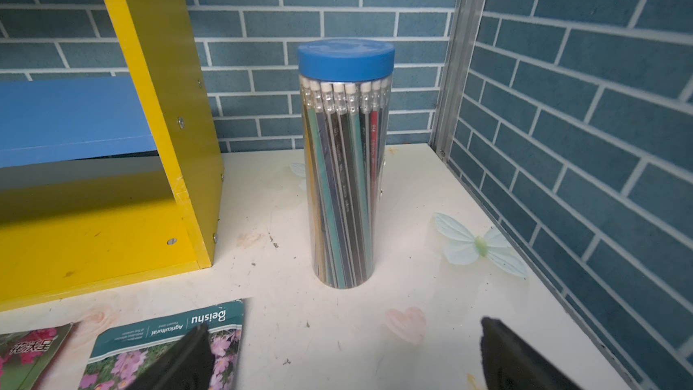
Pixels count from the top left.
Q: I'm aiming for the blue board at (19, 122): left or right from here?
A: Left.
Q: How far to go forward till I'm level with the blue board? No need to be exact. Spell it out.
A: Seventeen centimetres.
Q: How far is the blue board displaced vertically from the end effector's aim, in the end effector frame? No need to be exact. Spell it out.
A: Two centimetres up.
